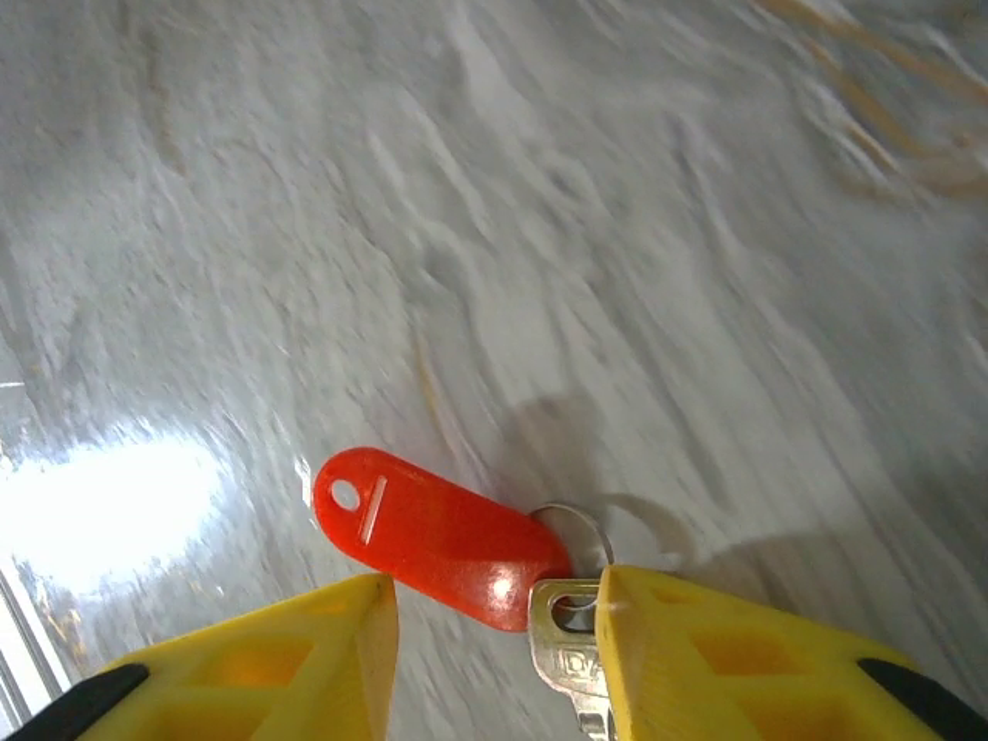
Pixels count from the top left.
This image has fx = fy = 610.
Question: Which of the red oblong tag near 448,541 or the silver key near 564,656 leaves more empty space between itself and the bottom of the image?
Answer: the red oblong tag

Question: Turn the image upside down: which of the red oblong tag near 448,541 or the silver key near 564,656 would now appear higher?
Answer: the silver key

